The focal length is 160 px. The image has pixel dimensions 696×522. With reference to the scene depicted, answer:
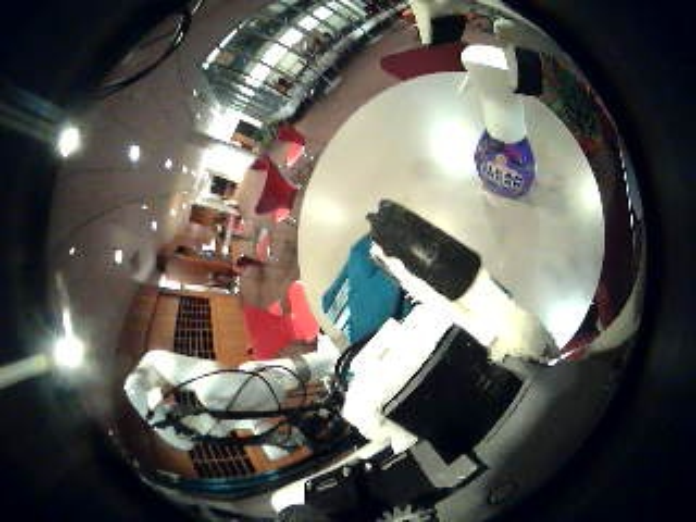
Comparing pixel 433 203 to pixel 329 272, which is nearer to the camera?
pixel 433 203

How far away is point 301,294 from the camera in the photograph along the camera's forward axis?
4.139 ft

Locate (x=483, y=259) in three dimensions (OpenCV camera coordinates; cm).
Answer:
(24.2, 0.4, 24.2)

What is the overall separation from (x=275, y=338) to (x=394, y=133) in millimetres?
1352

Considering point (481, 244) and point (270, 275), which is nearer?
point (481, 244)

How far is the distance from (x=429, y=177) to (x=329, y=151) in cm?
52.7

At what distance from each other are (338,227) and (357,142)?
1.110 ft

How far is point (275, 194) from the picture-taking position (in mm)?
1414

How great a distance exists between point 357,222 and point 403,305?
0.337 metres

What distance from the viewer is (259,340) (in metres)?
0.997

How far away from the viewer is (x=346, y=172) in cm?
55.1

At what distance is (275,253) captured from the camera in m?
2.745

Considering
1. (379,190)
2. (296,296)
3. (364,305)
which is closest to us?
(364,305)

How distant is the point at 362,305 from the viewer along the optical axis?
9.61 inches

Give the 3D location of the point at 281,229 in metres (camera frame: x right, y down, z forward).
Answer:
(-1.126, -0.479, 2.704)

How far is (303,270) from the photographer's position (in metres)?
0.643

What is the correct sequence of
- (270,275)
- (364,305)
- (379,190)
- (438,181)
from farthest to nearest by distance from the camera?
(270,275)
(379,190)
(438,181)
(364,305)

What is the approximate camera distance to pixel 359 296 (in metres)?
0.250

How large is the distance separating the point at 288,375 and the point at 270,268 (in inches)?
106.01

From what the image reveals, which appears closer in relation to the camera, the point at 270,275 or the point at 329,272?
the point at 329,272

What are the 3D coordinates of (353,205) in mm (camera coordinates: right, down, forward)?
(18, -161, 500)

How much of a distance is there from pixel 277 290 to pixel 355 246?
2546 millimetres

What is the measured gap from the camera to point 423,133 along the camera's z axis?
0.355m
